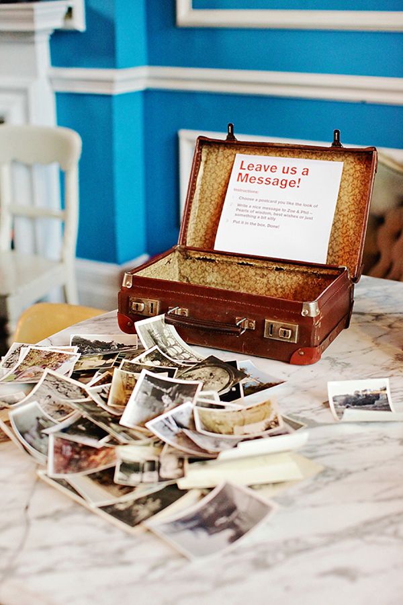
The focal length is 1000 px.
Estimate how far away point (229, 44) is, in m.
2.676
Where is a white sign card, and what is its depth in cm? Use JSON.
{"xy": [280, 207], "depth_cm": 175.1}
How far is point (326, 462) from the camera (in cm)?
133.2
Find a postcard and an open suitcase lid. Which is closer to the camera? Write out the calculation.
Postcard: pixel (214, 521), depth: about 122.5 cm
Open suitcase lid: pixel (219, 179), depth: about 183.4 cm
Depths: 122.5 < 183.4
Closer to the camera: postcard
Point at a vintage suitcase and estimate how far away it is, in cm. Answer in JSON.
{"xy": [254, 281], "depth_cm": 177.9}
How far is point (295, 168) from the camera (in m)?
1.768
